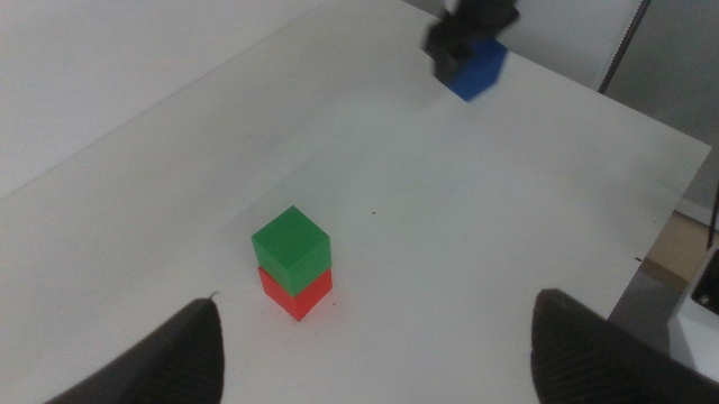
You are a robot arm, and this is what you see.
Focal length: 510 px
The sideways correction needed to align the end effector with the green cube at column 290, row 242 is 6.4 centimetres to the left.
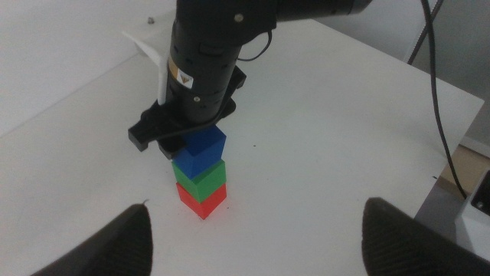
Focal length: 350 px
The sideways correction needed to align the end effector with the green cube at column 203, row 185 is 5.8 centimetres to the left.
